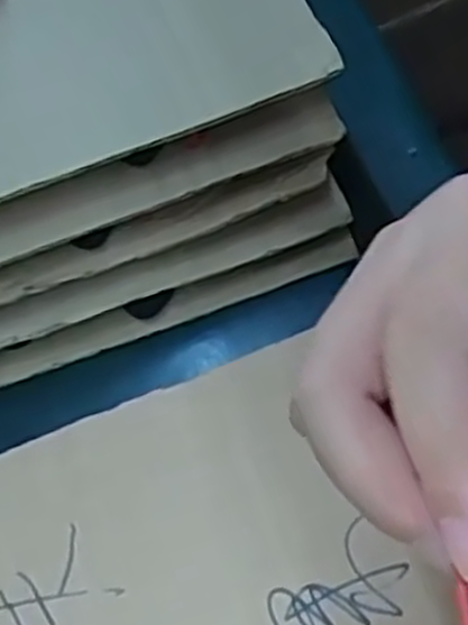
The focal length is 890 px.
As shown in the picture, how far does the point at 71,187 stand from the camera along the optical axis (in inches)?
14.12

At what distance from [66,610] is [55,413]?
10.4 cm

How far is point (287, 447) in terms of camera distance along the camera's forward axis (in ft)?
1.12

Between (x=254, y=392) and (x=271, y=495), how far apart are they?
0.04 meters

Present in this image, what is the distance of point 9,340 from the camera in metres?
0.39

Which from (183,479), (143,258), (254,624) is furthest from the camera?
(143,258)

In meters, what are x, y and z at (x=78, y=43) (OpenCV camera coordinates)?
(-0.070, -0.121, 0.404)

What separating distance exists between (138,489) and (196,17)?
208mm

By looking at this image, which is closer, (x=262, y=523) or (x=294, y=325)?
(x=262, y=523)

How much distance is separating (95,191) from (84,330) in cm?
6.8

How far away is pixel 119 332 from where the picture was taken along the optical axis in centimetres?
40.5

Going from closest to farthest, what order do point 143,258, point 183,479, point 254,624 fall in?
point 254,624
point 183,479
point 143,258

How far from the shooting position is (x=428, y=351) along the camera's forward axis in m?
0.17

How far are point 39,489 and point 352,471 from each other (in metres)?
0.20

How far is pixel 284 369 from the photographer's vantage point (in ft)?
1.18

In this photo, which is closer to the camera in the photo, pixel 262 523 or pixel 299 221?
pixel 262 523

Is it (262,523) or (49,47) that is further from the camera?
(49,47)

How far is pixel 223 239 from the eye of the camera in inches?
15.40

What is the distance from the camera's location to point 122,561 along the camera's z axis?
33.3cm

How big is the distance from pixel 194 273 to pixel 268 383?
0.220 feet

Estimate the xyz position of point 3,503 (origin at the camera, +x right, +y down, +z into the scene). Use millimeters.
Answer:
(-88, 73, 351)

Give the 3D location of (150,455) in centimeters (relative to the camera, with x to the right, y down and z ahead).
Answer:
(-3.2, 5.6, 35.3)

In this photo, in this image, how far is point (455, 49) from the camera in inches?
33.55
